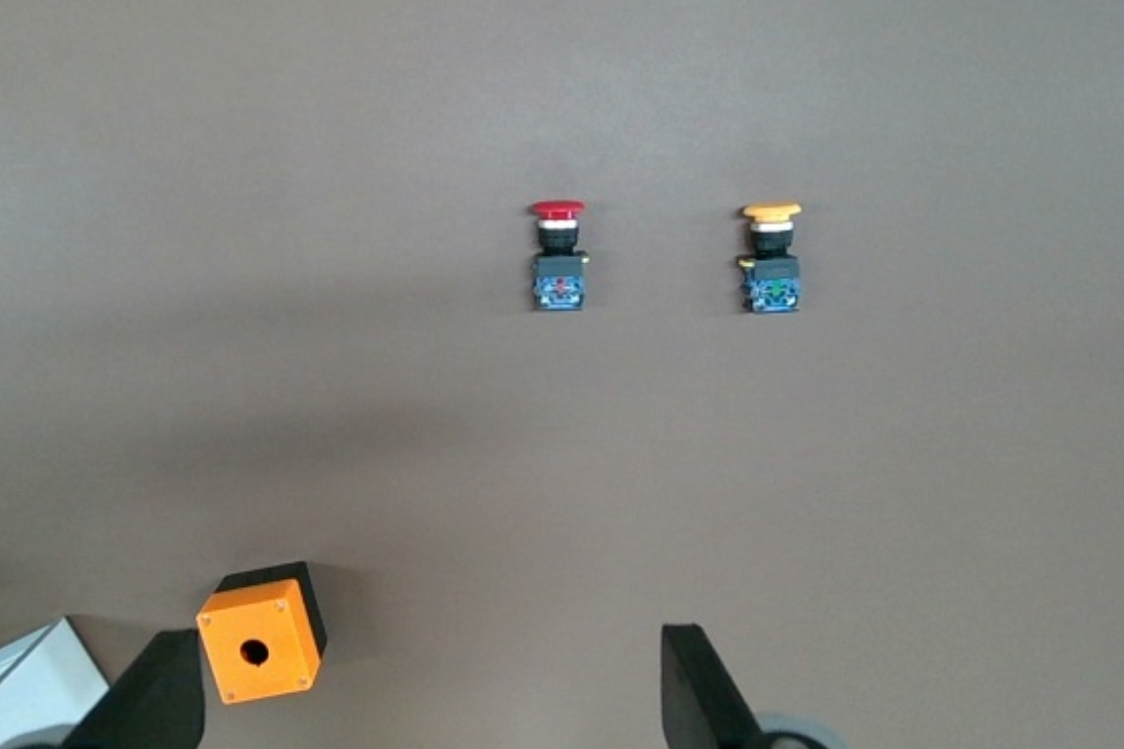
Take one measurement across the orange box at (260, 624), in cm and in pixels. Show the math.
Physical span ~ 9.8 cm
Edge pixels: (247, 571), (277, 692)
Span in the image = sqrt((277 - 247)**2 + (692 - 571)**2) = 125 px
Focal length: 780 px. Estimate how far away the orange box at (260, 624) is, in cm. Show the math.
Depth = focal length * physical span / span in the image = 780 * 9.8 / 125 = 61.2 cm
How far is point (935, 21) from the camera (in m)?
0.545
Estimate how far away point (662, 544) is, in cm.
63.1
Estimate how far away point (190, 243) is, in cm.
58.7
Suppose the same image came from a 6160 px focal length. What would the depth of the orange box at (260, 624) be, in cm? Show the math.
Depth = focal length * physical span / span in the image = 6160 * 9.8 / 125 = 482.9 cm
